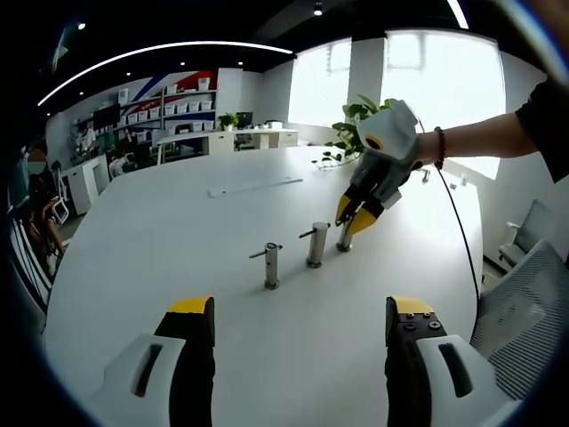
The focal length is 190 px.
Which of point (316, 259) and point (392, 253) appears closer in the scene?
point (316, 259)

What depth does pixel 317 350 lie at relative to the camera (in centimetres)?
15.3

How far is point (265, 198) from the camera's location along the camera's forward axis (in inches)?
17.97

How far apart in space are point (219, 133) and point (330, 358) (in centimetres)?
296.1

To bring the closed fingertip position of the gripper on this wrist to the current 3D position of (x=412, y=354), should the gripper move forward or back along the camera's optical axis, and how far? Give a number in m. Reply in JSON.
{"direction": "back", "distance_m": 0.069}

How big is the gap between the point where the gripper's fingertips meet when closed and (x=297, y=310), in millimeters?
96

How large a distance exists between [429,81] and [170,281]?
293.9 centimetres

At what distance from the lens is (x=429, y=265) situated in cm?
26.8

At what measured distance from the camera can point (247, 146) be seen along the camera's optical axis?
404.5 centimetres

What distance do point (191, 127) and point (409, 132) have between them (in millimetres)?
5190

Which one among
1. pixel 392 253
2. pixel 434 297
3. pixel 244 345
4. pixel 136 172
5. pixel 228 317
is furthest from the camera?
pixel 136 172

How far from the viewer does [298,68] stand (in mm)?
3439

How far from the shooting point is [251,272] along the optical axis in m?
0.243

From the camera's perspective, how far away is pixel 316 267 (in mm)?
262

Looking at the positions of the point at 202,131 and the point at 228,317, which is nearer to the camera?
the point at 228,317

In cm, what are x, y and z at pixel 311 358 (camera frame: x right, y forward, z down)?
(1.5, 14.4, 13.7)

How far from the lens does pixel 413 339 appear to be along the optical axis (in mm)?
57

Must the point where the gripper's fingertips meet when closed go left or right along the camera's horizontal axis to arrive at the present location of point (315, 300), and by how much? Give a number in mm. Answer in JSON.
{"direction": "right", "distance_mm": 20}

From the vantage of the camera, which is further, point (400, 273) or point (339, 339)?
point (400, 273)

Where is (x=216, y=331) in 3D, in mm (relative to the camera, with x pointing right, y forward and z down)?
(-84, 159, 121)

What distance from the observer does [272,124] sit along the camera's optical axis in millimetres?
3636

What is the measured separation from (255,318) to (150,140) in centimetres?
524.7

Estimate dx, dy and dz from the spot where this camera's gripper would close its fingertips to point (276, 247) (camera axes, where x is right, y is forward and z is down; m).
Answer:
(-0.023, 0.082, -0.026)

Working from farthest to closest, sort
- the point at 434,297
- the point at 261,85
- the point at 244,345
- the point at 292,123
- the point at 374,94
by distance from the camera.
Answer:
1. the point at 261,85
2. the point at 292,123
3. the point at 374,94
4. the point at 434,297
5. the point at 244,345

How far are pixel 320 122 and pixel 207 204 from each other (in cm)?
357.5

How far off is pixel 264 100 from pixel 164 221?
566.2 cm

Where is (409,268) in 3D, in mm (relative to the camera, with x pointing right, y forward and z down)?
(189, 265, 85)
